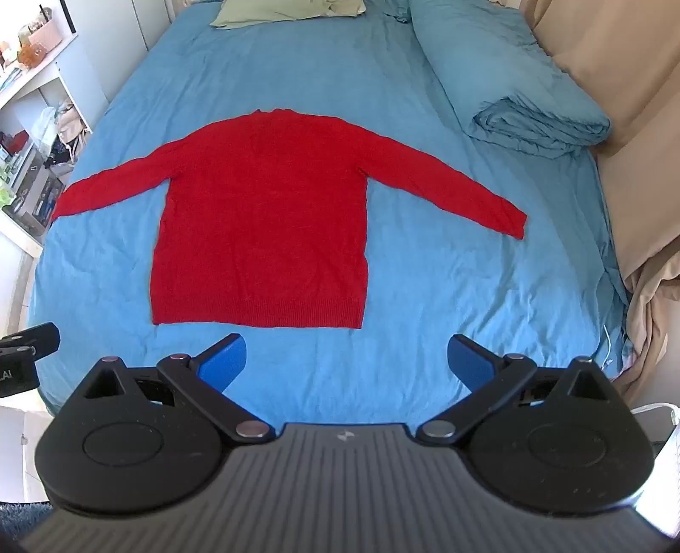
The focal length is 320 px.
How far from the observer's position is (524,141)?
75.5 centimetres

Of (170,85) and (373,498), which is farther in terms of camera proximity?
(170,85)

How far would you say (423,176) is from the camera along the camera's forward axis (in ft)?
2.24

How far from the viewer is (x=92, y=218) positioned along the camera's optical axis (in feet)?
1.99

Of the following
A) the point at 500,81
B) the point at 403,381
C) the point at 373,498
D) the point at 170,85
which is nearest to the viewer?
the point at 373,498

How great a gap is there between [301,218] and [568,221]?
2.219 feet

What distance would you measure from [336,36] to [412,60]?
332 millimetres

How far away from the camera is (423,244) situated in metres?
0.61

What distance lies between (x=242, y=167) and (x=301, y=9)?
35.93 inches

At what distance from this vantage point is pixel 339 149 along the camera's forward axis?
708 millimetres

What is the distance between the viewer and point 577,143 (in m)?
0.76

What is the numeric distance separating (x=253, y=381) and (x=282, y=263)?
219mm

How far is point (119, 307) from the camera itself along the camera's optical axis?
520mm

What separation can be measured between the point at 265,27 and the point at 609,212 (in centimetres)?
147.3

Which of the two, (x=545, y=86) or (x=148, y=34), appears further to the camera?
(x=148, y=34)

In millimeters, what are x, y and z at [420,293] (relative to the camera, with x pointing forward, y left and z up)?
(567, -136, -42)

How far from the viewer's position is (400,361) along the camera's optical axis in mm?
514

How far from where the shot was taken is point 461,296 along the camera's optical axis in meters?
0.56

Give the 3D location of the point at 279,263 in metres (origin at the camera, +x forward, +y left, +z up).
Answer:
(0.578, 0.121, 0.013)

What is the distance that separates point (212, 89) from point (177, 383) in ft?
3.41

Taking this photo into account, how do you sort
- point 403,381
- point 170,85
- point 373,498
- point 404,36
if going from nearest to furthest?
point 373,498 → point 403,381 → point 170,85 → point 404,36

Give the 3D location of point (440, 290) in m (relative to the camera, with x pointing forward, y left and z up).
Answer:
(0.570, -0.176, -0.037)

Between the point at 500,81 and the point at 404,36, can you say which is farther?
the point at 404,36
